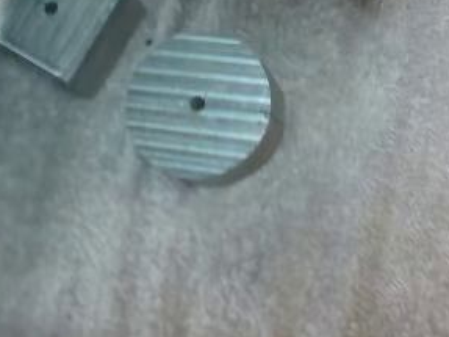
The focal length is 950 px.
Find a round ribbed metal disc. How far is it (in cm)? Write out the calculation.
Pixel: (205, 104)
Endpoints: (127, 108), (282, 108)
Size in pixels = 282 - 127 = 155 px
Physical size ≈ 5.1 cm
Distance from the camera = focal length × physical size / size in pixels = 950 × 5.1 / 155 = 31.3 cm
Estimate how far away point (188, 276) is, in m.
0.328
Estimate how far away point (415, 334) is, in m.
0.307
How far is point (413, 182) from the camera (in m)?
0.315
